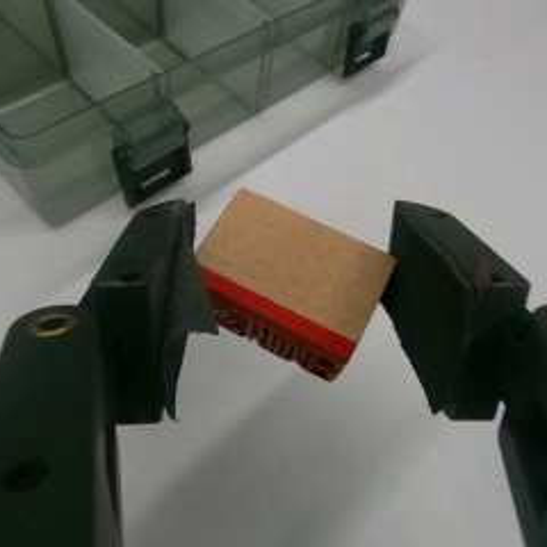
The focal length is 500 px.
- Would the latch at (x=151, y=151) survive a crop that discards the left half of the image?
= no
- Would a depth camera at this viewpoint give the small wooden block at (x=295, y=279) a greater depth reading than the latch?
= no
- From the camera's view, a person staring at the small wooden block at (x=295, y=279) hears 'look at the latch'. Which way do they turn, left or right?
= left
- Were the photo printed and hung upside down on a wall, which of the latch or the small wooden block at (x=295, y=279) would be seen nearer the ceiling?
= the small wooden block
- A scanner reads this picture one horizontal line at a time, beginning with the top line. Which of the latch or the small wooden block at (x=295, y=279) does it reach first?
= the latch
